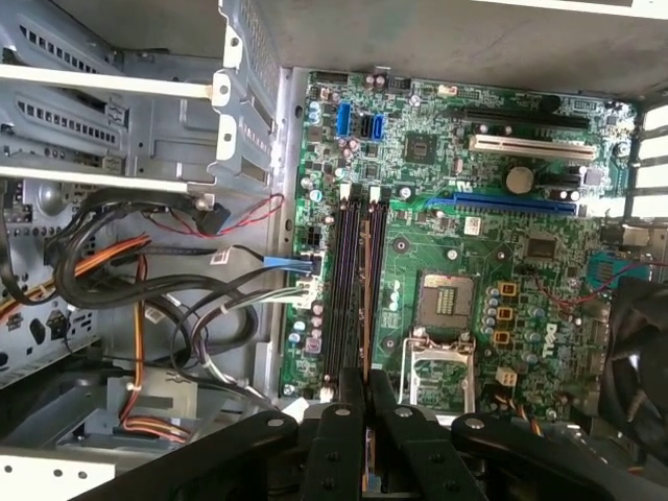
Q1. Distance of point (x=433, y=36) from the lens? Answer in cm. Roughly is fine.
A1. 23 centimeters

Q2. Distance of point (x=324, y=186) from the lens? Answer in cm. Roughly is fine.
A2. 30 centimeters

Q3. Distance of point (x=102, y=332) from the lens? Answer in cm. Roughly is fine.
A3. 32 centimeters

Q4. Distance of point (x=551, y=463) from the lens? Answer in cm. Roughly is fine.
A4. 9 centimeters

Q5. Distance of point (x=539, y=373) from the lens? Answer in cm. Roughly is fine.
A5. 31 centimeters

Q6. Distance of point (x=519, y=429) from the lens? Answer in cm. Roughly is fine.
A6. 11 centimeters

